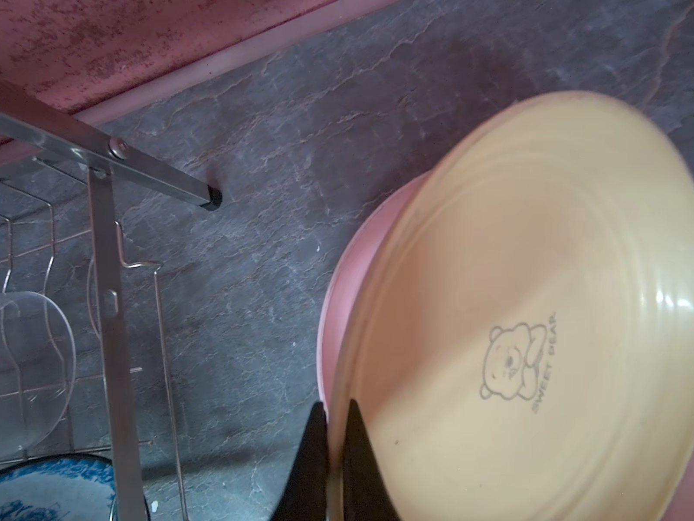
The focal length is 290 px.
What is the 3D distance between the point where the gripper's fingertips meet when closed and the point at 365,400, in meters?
0.016

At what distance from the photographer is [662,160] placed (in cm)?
12.4

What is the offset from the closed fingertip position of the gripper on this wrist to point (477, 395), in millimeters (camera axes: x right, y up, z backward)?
(64, -7, -38)

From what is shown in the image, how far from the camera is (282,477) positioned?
0.635ft

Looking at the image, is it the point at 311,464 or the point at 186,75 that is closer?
the point at 311,464

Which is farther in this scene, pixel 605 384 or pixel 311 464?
pixel 605 384

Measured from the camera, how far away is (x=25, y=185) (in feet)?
0.775

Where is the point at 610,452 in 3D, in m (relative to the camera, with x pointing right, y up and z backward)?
(0.122, -0.084, -0.147)

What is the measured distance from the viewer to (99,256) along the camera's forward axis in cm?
12.7

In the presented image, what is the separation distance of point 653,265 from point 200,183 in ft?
0.814

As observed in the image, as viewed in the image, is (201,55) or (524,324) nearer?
(524,324)

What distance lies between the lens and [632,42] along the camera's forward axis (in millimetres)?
182

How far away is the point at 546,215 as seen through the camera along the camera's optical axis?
129mm

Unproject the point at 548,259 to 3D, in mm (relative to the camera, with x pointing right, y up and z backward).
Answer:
(89, 0, -136)

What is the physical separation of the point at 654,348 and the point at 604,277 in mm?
37

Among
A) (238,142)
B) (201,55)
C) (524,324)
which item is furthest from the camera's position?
(201,55)

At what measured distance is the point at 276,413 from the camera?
19.6 centimetres

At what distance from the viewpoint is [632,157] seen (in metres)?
0.122

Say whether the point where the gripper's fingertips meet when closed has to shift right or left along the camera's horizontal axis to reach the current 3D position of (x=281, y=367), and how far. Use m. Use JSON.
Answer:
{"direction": "left", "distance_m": 0.038}

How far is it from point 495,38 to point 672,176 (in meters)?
0.126

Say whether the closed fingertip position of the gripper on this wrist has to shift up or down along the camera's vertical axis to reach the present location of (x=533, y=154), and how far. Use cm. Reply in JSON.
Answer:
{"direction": "up", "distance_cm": 8.6}

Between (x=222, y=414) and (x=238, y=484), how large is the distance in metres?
0.044

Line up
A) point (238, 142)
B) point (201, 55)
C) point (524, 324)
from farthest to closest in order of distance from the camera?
point (201, 55) > point (238, 142) > point (524, 324)

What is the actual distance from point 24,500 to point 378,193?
0.802ft

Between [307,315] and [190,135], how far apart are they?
15.8 cm

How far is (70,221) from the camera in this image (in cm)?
22.8

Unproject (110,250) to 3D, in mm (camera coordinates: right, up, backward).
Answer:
(-113, 5, -132)
